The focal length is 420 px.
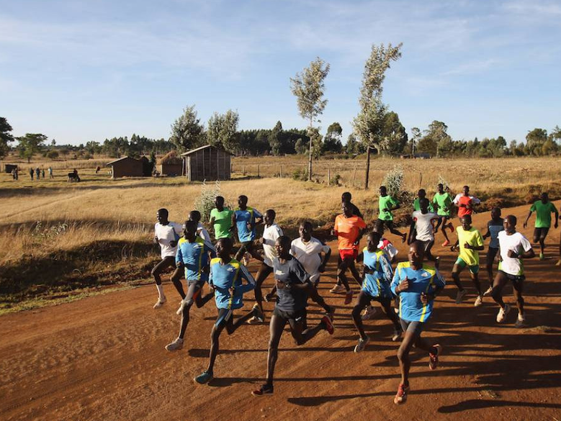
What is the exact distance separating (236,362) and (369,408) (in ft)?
6.55

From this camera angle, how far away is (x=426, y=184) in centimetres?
2982

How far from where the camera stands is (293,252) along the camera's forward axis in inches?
267

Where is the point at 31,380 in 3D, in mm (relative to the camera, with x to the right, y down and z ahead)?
(-3415, 2332, 5647)

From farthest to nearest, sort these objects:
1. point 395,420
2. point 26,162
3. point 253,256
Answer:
point 26,162, point 253,256, point 395,420

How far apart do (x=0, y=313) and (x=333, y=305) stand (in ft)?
22.0

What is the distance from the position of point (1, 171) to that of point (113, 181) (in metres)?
30.0

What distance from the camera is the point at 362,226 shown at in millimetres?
7880

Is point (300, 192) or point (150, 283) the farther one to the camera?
point (300, 192)

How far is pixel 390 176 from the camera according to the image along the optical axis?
22185 mm

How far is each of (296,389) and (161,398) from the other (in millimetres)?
1713

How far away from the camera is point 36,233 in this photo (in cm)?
1323

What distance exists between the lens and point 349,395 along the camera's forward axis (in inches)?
210

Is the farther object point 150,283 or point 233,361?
point 150,283

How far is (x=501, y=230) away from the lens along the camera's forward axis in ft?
28.6

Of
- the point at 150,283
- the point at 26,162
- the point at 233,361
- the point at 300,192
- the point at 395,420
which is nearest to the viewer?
the point at 395,420

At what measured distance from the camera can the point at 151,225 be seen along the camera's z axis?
1533 cm

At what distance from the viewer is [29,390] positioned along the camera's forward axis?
5.41m

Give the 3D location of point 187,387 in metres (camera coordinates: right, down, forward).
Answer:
(-1.23, 2.31, 5.50)

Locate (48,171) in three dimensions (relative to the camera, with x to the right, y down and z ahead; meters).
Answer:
(-30.26, -5.06, 53.77)

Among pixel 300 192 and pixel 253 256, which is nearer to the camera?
pixel 253 256

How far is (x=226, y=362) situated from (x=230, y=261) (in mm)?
1535

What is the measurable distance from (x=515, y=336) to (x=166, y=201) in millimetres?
20454
